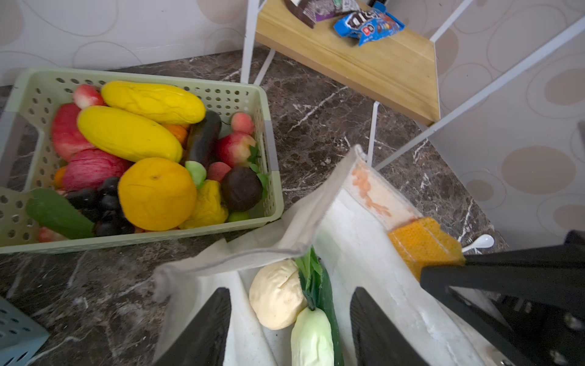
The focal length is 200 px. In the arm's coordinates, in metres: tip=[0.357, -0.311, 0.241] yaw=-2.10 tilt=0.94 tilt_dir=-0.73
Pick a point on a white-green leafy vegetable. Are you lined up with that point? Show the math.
White-green leafy vegetable: at (311, 342)
Where the gripper would land if it went straight down: (247, 293)
Gap right in the image: about 0.069 m
Gap up in the image: about -0.044 m
Image right, in the arm's axes = (cos(yaw), sin(yaw)) = (cos(-2.10), sin(-2.10)) = (-0.505, -0.863)
Image up, in the arm's axes = (-sin(yaw), cos(yaw)) = (0.863, -0.505)
Move = gap right * image right + gap up * image up = 0.069 * (-0.505, -0.863) + (-0.044) * (0.863, -0.505) = (-0.073, -0.037) m
New position = tip + move = (0.357, -0.311) + (-0.073, -0.037) = (0.284, -0.348) m
Length of the move = sqrt((-0.073)^2 + (-0.037)^2) = 0.082 m
Lined up (within 0.02 m)? 0.082 >= 0.02, so no
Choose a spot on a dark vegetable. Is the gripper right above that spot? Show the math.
Dark vegetable: at (242, 188)
Where the gripper would land if it went straight down: (247, 293)
Gap right in the image: about -0.019 m
Gap up in the image: about 0.118 m
Image right, in the arm's axes = (cos(yaw), sin(yaw)) = (cos(-2.10), sin(-2.10)) = (-0.505, -0.863)
Image up, in the arm's axes = (-sin(yaw), cos(yaw)) = (0.863, -0.505)
Move = gap right * image right + gap up * image up = -0.019 * (-0.505, -0.863) + 0.118 * (0.863, -0.505) = (0.111, -0.043) m
New position = tip + move = (0.357, -0.311) + (0.111, -0.043) = (0.468, -0.354) m
Length of the move = sqrt(0.111^2 + (-0.043)^2) = 0.119 m
Lined up (within 0.02 m)? 0.119 >= 0.02, so no
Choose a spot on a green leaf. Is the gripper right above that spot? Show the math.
Green leaf: at (49, 209)
Where the gripper would land if it went straight down: (247, 293)
Gap right in the image: about -0.204 m
Gap up in the image: about 0.074 m
Image right, in the arm's axes = (cos(yaw), sin(yaw)) = (cos(-2.10), sin(-2.10)) = (-0.505, -0.863)
Image up, in the arm's axes = (-sin(yaw), cos(yaw)) = (0.863, -0.505)
Move = gap right * image right + gap up * image up = -0.204 * (-0.505, -0.863) + 0.074 * (0.863, -0.505) = (0.167, 0.139) m
New position = tip + move = (0.357, -0.311) + (0.167, 0.139) = (0.524, -0.172) m
Length of the move = sqrt(0.167^2 + 0.139^2) = 0.217 m
Lined up (within 0.02 m)? 0.217 >= 0.02, so no
